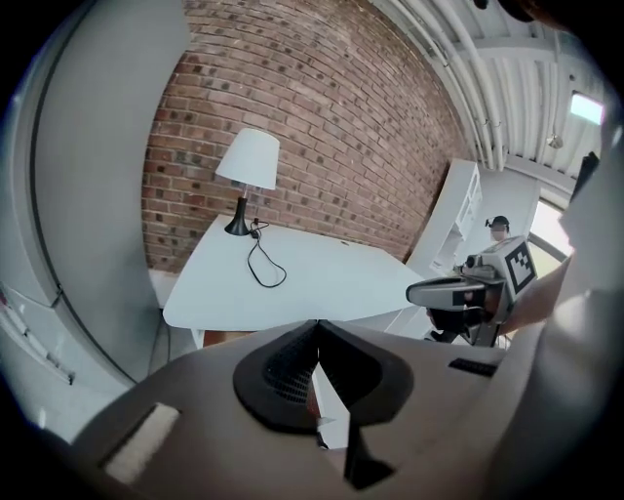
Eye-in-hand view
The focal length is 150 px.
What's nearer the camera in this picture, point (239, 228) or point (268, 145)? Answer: Of point (239, 228) and point (268, 145), the lower depth value goes to point (268, 145).
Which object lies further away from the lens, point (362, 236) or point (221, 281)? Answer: Of the two, point (362, 236) and point (221, 281), the farther is point (362, 236).
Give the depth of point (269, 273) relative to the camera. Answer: The depth of point (269, 273) is 38.8 cm.
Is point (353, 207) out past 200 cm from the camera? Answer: No.
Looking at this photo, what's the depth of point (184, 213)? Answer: The estimated depth of point (184, 213) from the camera is 56.6 cm.
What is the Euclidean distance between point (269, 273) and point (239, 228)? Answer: The distance separating point (269, 273) and point (239, 228) is roughly 25.9 cm.
